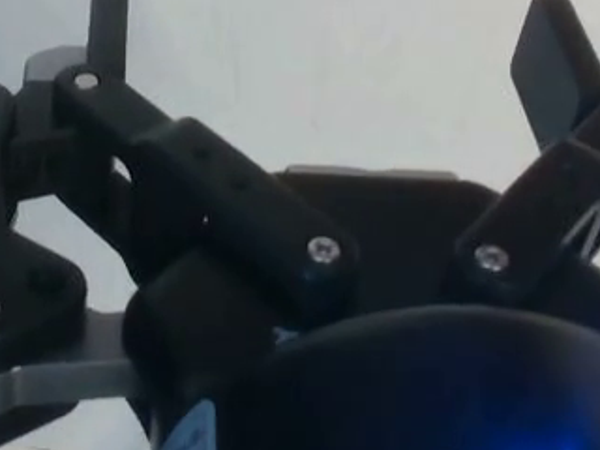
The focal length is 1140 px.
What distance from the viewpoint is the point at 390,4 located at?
21.69 inches

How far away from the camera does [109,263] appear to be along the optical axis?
660 millimetres

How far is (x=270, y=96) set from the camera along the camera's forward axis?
58.4 cm

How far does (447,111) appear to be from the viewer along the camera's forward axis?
0.601 m

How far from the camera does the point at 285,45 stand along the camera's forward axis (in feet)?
1.846

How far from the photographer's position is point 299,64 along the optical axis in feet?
1.875
